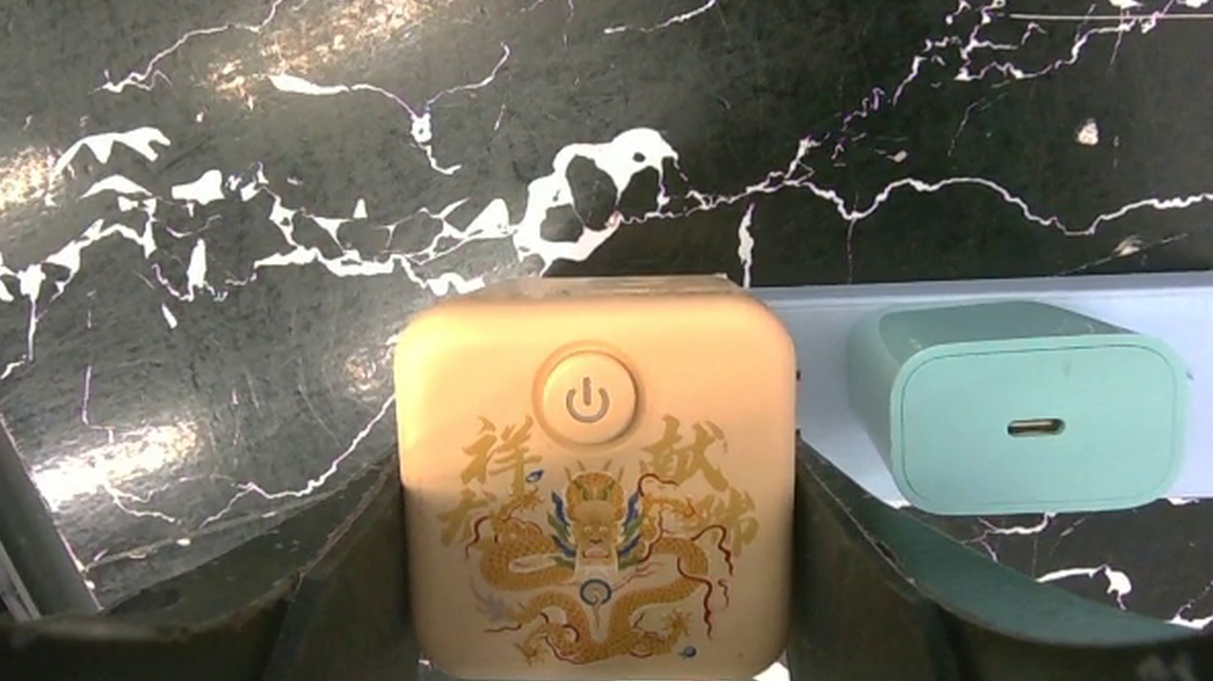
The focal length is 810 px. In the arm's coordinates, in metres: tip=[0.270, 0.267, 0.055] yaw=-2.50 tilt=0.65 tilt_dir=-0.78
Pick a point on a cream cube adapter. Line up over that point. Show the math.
Cream cube adapter: pixel (598, 427)
Spot straight below the gripper: (604, 449)
Gap right in the image ≈ 0.005 m
Gap up in the image ≈ 0.018 m
Image right, in the arm's axes = (cos(yaw), sin(yaw)) = (cos(-2.50), sin(-2.50)) = (-0.801, -0.598)
Image up, in the arm's axes = (-sin(yaw), cos(yaw)) = (0.598, -0.801)
Move = gap right × image right + gap up × image up = 0.005 × (-0.801, -0.598) + 0.018 × (0.598, -0.801) = (0.007, -0.017) m
Goal = tip + move = (0.270, 0.267) + (0.007, -0.017) = (0.277, 0.250) m
Length of the move = √(0.007² + (-0.017)²) = 0.018 m
Lined up before moving (within 0.02 m)? 0.018 < 0.02, so yes
